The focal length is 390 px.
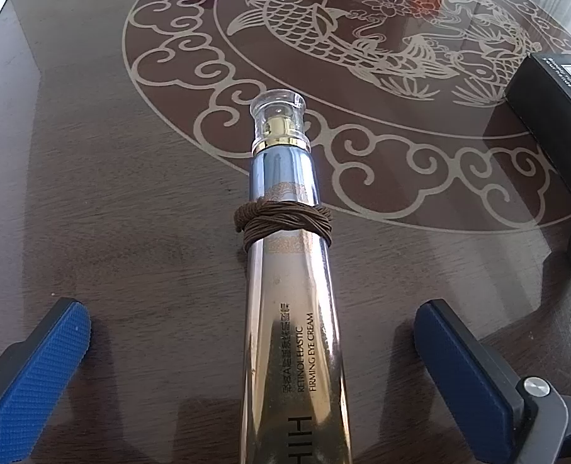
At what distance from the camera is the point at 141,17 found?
200 millimetres

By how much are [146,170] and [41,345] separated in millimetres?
83

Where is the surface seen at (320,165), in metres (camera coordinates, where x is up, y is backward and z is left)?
(0.025, -0.149, -0.014)

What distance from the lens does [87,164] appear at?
142 mm

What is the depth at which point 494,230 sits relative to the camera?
5.54 inches

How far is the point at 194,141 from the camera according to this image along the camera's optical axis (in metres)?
0.151

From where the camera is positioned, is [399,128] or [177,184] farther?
[399,128]

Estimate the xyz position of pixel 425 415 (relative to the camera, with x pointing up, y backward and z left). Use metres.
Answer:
(-0.058, -0.106, -0.044)

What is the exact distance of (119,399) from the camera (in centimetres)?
10.2

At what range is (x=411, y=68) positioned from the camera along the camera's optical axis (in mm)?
187

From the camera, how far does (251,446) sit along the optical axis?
0.084m

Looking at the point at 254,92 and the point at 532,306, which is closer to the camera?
the point at 532,306

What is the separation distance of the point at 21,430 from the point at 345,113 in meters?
0.164

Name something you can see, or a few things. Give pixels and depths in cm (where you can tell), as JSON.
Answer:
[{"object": "gold eye-cream tube", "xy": [294, 323], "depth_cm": 10.0}, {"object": "dark round table", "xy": [58, 147], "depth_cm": 14.6}, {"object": "brown hair tie", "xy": [282, 222]}]

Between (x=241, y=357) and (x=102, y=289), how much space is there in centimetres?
5.1

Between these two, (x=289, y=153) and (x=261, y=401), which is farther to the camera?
(x=289, y=153)

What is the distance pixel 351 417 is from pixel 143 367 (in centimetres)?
6.4

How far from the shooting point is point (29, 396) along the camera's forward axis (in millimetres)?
68
